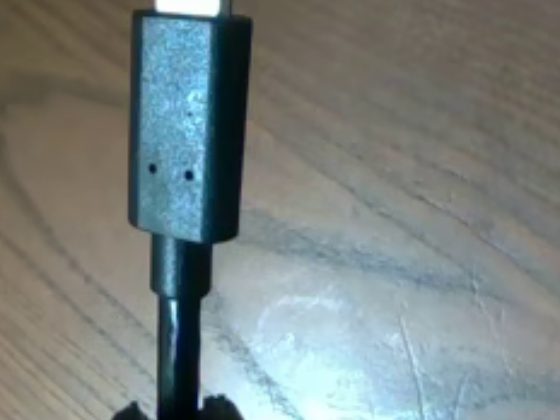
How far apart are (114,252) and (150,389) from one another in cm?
5.3

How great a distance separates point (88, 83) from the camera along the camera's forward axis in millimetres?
296

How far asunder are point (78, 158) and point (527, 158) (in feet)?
0.52

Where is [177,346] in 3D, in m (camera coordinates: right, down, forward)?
(-0.011, 0.014, 0.083)

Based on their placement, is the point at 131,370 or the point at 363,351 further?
the point at 131,370

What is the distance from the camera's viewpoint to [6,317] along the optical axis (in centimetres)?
31.2

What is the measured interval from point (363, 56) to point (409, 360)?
0.10m

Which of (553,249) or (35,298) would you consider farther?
(35,298)

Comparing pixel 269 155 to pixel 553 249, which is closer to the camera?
pixel 553 249

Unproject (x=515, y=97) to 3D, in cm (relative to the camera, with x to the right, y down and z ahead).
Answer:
(6.7, -3.3, 24.1)

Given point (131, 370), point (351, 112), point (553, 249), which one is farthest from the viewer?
point (131, 370)

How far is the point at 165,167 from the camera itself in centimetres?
8.1

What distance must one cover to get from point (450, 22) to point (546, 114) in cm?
3.9

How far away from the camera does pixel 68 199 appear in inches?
11.81

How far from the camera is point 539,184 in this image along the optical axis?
23.9cm

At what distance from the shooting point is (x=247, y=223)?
0.894 feet

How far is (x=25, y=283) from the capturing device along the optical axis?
30.8 cm

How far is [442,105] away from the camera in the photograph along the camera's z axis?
0.814ft

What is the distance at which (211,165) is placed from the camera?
0.259 ft

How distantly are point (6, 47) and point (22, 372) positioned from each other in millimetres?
135

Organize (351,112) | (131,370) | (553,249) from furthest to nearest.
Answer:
(131,370) > (351,112) > (553,249)

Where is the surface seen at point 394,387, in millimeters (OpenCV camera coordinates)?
(34, 55, 255)

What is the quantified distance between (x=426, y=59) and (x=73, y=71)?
0.440 feet
